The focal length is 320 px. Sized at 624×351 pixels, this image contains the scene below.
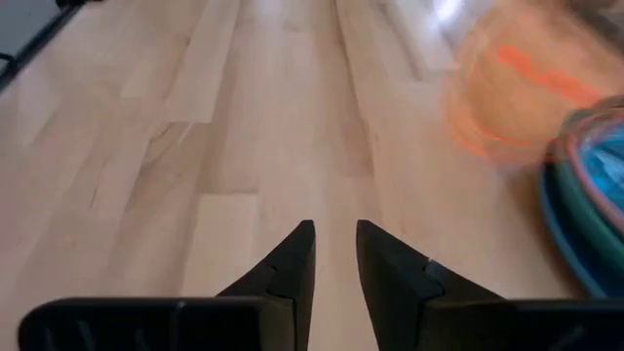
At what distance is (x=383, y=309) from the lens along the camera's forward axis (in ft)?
0.274

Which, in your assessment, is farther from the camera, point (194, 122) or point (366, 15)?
point (366, 15)

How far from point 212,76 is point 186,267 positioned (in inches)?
8.30

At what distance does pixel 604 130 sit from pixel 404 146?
165 millimetres

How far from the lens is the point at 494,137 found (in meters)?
0.315

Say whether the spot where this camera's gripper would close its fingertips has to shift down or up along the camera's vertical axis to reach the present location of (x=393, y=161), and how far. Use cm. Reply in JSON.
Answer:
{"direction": "up", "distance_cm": 3.3}

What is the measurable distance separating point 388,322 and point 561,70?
0.471m

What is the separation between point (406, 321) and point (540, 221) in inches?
9.79

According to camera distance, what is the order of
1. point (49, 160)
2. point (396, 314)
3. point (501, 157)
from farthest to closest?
point (501, 157), point (49, 160), point (396, 314)

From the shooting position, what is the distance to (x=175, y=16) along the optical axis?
407mm

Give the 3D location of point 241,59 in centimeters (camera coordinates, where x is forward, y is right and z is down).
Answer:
(35.9, -7.9, -13.3)

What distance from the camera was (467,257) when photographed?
231mm

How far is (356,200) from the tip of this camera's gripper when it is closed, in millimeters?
148

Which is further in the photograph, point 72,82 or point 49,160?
point 72,82

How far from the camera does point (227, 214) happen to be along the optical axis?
9.30 inches

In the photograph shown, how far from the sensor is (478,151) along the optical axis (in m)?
0.302

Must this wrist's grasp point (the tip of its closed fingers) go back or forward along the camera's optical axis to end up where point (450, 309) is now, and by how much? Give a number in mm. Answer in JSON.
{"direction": "back", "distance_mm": 56}

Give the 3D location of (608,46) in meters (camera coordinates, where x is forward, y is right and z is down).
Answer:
(0.456, 0.434, -0.190)

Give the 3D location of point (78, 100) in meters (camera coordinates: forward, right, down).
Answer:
(0.295, -0.219, -0.072)

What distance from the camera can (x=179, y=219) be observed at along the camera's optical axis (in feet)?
0.751

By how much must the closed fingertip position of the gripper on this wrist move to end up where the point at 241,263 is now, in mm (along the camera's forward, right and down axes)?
(104, -57, 40)

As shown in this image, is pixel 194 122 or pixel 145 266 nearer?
pixel 145 266

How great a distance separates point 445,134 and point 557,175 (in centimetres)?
10.2

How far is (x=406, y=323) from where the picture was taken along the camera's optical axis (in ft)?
0.230

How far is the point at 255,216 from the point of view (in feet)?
0.777

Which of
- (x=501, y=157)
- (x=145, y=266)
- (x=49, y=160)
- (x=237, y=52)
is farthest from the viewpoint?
(x=237, y=52)

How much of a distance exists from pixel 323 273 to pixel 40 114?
286mm
